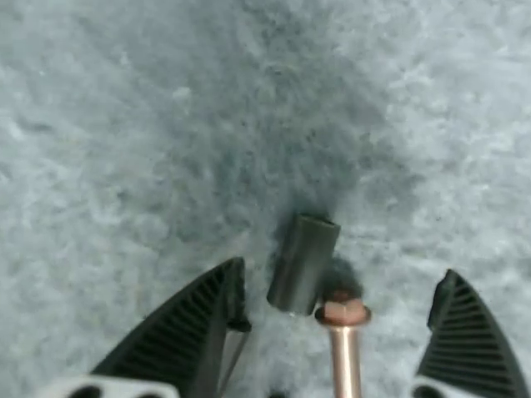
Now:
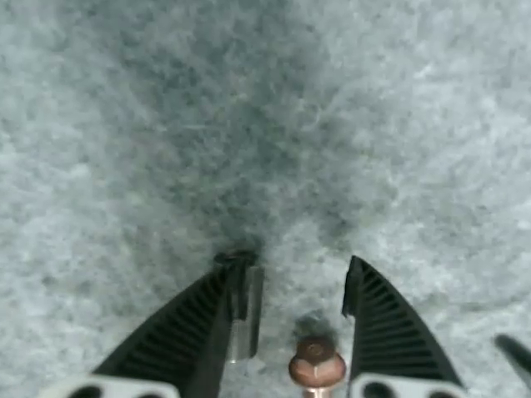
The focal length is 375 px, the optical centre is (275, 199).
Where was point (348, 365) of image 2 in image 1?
[379, 322]
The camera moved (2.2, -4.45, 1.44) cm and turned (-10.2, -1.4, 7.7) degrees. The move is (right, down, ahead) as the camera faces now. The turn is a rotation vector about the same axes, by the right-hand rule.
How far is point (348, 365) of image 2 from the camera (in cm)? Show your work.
Same point in image 1: (379, 322)
Lens distortion: small
With the camera's turn undone = (379, 322) rotated by (10.2, 1.4, -7.7) degrees = (396, 237)
Disparity in y = 237 − 365 = -128 px
Pixels from centre = 237 − 199 = 38 px
Depth = (focal length × move down − pixels from centre × move ahead) / disparity = (375 × (-4.45) − 38 × 1.44) / (-128) = (-1668.75 − 54.72) / (-128) = -1723.47 / (-128) = 13.5 cm
